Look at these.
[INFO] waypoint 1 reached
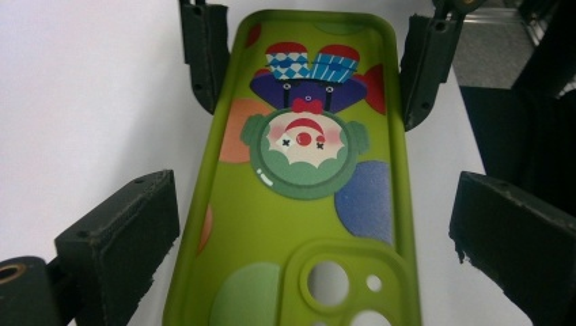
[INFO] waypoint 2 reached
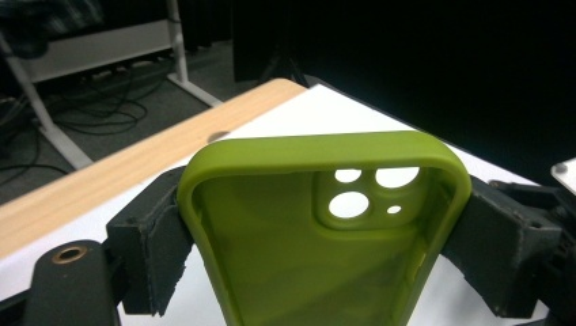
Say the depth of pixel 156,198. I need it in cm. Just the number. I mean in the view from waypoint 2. 7.4
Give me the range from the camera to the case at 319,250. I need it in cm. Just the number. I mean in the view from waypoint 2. 9.8
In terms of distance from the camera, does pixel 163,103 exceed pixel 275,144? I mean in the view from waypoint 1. Yes
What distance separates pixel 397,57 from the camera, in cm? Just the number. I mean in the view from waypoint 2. 114.3
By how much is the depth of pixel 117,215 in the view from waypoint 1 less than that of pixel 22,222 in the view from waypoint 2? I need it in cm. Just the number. 27.4
